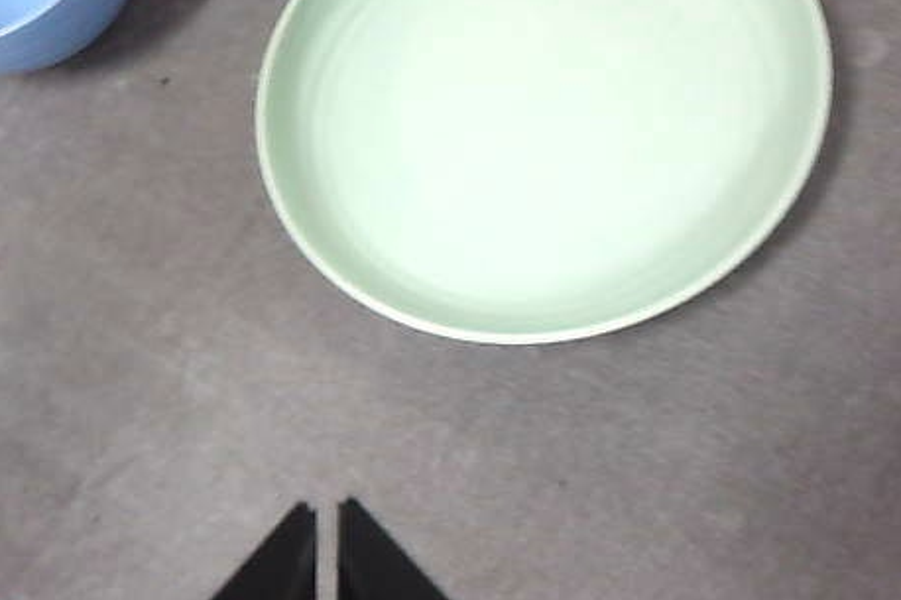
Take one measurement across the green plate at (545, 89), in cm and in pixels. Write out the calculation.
Actual size ~ 19.9 cm
Edge pixels: (258, 96), (829, 96)
Apparent size = 829 - 258 = 571 px
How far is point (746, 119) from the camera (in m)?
0.313
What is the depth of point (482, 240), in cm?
33.0
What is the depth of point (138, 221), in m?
0.377
